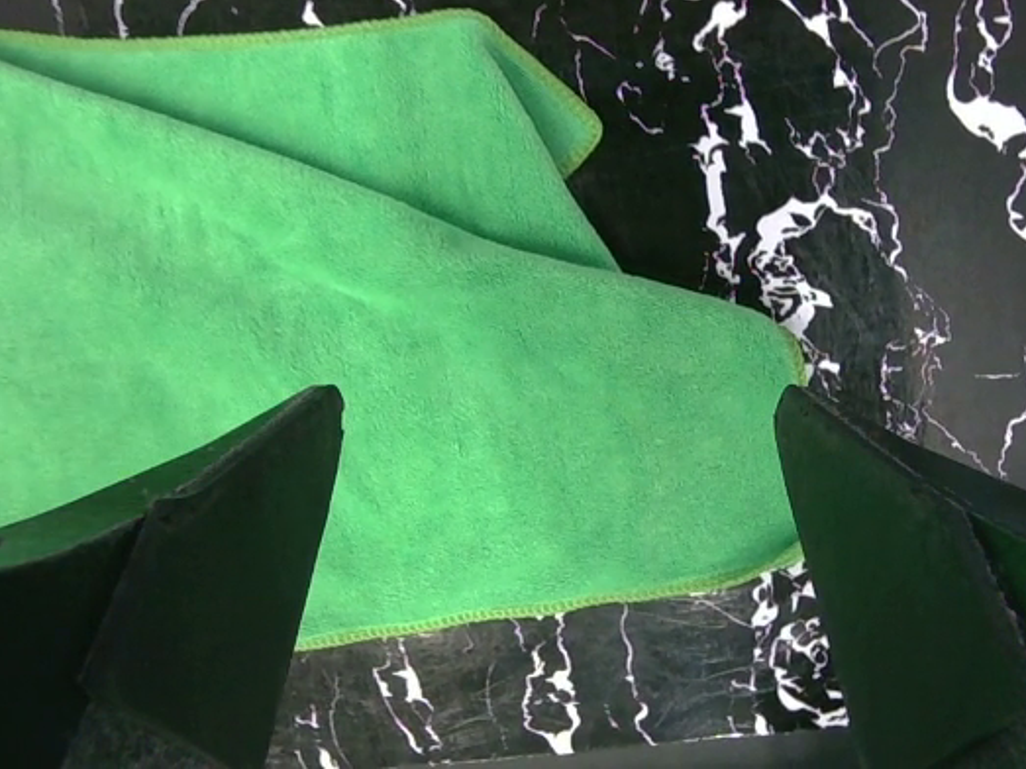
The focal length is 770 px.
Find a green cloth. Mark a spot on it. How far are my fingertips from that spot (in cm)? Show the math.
Where the fingertips would meet: pixel (555, 407), depth ~ 14.9 cm
Green cloth: pixel (189, 230), depth ~ 30.8 cm
Ahead = object depth - fingertip depth = 30.8 - 14.9 = 15.9 cm
Right of the fingertips ~ -15.0 cm
Down from the fingertips ~ -5.0 cm
Distance = sqrt(ahead**2 + right**2 + down**2) = sqrt(15.9**2 + (-15.0)**2 + (-5.0)**2) = 22.4 cm
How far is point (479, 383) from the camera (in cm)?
30.6
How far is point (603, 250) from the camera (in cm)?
28.8
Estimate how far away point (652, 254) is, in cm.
29.5
